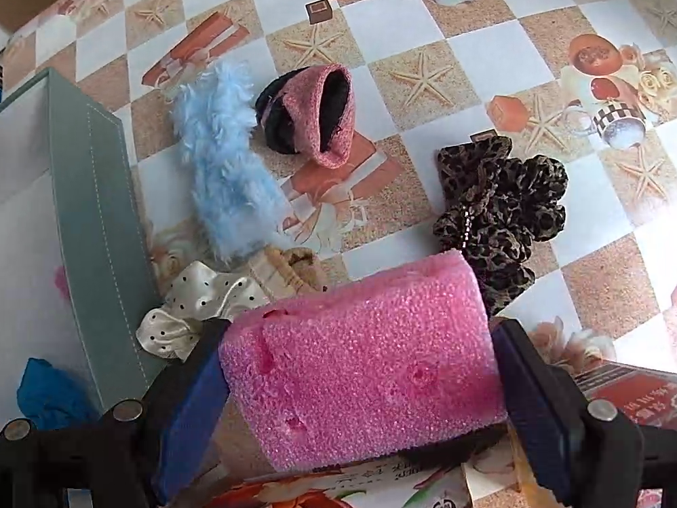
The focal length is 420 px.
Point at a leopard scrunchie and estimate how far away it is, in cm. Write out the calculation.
Location: (504, 204)
Edges: (496, 314), (503, 134)
Span in pixels = sqrt((503 - 496)**2 + (314 - 134)**2) = 180 px
Actual span ~ 10.6 cm
Depth = focal length * actual span / span in pixels = 420 * 10.6 / 180 = 24.7 cm
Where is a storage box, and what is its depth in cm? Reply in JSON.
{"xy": [36, 191], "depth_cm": 29.9}
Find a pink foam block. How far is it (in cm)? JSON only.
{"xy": [368, 367], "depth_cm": 9.6}
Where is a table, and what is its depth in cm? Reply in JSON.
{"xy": [511, 68], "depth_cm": 28.5}
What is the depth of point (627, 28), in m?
0.28
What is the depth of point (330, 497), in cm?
18.3
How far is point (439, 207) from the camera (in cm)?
26.7
